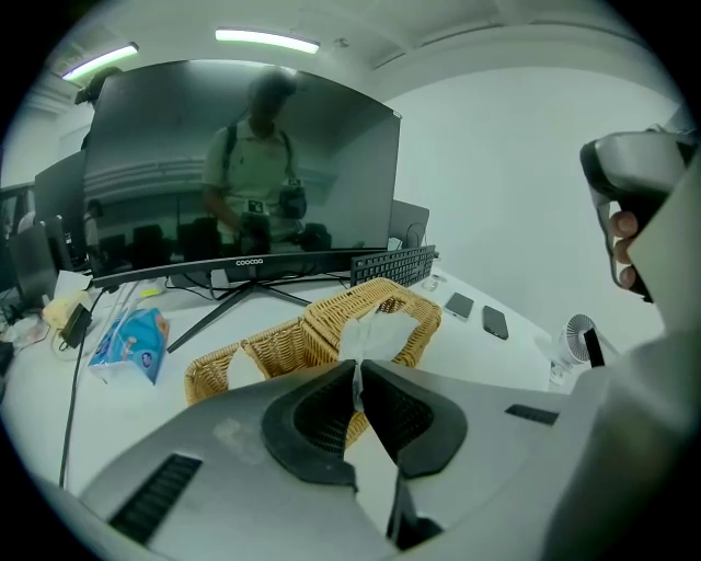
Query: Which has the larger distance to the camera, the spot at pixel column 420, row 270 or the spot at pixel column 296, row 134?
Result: the spot at pixel column 420, row 270
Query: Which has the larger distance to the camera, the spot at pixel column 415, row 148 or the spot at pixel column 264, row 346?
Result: the spot at pixel column 415, row 148
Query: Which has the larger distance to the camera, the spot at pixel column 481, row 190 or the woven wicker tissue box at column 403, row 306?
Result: the spot at pixel column 481, row 190
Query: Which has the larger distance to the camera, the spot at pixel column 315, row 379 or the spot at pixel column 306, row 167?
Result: the spot at pixel column 306, row 167
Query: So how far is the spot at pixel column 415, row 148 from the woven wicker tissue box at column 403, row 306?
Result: 36.5 inches
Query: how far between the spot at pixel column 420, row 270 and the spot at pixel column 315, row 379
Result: 20.9 inches
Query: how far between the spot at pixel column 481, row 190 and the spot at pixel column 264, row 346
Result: 32.4 inches
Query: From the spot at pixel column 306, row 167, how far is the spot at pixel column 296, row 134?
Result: 2.3 inches
